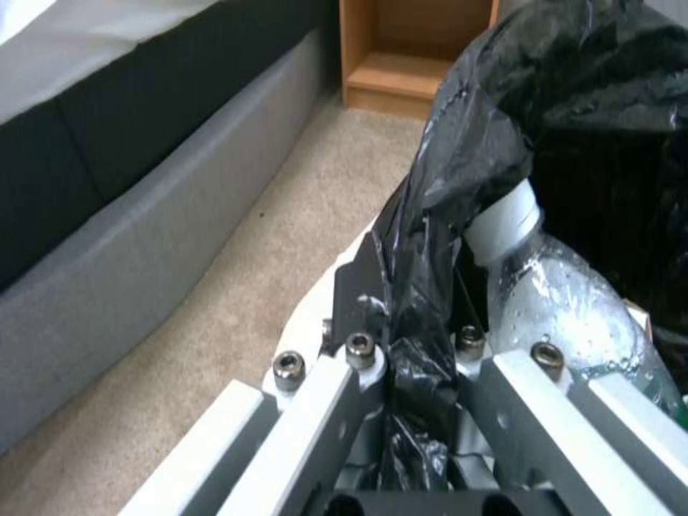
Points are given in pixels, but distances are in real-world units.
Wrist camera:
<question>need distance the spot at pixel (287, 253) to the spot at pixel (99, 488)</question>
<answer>Roughly 38.8 cm.</answer>
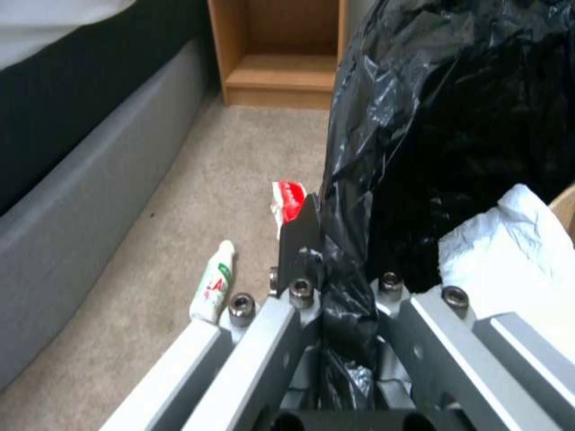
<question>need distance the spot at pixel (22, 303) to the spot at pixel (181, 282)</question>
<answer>Roughly 23.7 cm.</answer>
